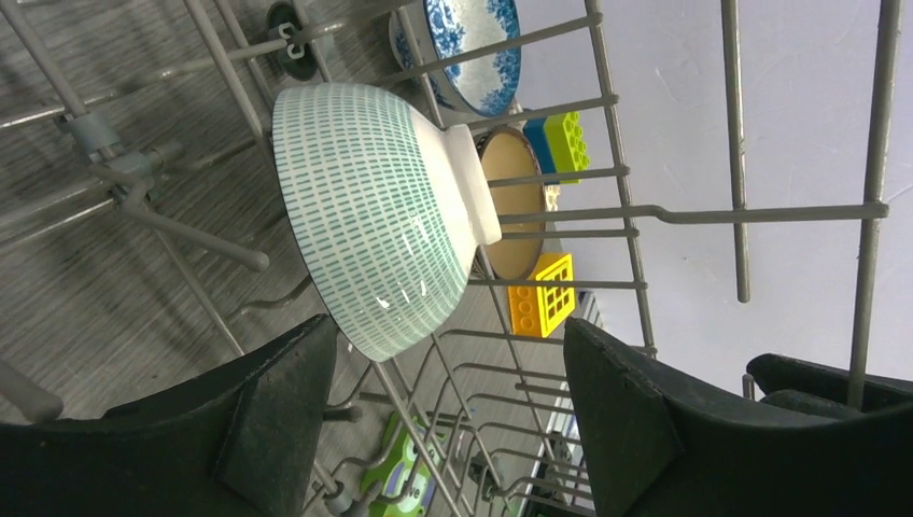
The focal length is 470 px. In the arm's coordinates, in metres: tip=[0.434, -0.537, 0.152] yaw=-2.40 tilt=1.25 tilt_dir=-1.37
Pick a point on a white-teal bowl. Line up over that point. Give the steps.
White-teal bowl: at (381, 177)
Spot straight below the gripper: (418, 316)
Gap right in the picture: about -0.017 m
Gap up in the picture: about 0.043 m
Picture right, in the arm's axes = (cos(yaw), sin(yaw)) = (cos(-2.40), sin(-2.40)) = (-0.737, -0.675)
Picture up, in the arm's axes = (-sin(yaw), cos(yaw)) = (0.675, -0.737)
Move = gap right * picture right + gap up * picture up = -0.017 * (-0.737, -0.675) + 0.043 * (0.675, -0.737) = (0.042, -0.020) m
Target = tip + move = (0.434, -0.537) + (0.042, -0.020) = (0.476, -0.557) m
Distance to move = sqrt(0.042^2 + (-0.020)^2) = 0.047 m
Lined up before the move (within 0.02 m)? 0.047 >= 0.02, so no
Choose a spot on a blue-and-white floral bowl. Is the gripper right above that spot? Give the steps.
Blue-and-white floral bowl: at (458, 26)
Spot straight below the gripper: (418, 316)
Gap right in the picture: about 0.150 m
Gap up in the picture: about 0.205 m
Picture right, in the arm's axes = (cos(yaw), sin(yaw)) = (cos(-2.40), sin(-2.40)) = (-0.737, -0.675)
Picture up, in the arm's axes = (-sin(yaw), cos(yaw)) = (0.675, -0.737)
Move = gap right * picture right + gap up * picture up = 0.150 * (-0.737, -0.675) + 0.205 * (0.675, -0.737) = (0.028, -0.252) m
Target = tip + move = (0.434, -0.537) + (0.028, -0.252) = (0.462, -0.789) m
Distance to move = sqrt(0.028^2 + (-0.252)^2) = 0.254 m
Lined up (within 0.02 m)? 0.254 >= 0.02, so no
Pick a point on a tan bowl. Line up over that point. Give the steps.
Tan bowl: at (505, 151)
Spot straight below the gripper: (418, 316)
Gap right in the picture: about 0.180 m
Gap up in the picture: about 0.115 m
Picture right, in the arm's axes = (cos(yaw), sin(yaw)) = (cos(-2.40), sin(-2.40)) = (-0.737, -0.675)
Picture up, in the arm's axes = (-sin(yaw), cos(yaw)) = (0.675, -0.737)
Move = gap right * picture right + gap up * picture up = 0.180 * (-0.737, -0.675) + 0.115 * (0.675, -0.737) = (-0.055, -0.206) m
Target = tip + move = (0.434, -0.537) + (-0.055, -0.206) = (0.379, -0.743) m
Distance to move = sqrt((-0.055)^2 + (-0.206)^2) = 0.213 m
Lined up before the move (within 0.02 m)? 0.213 >= 0.02, so no
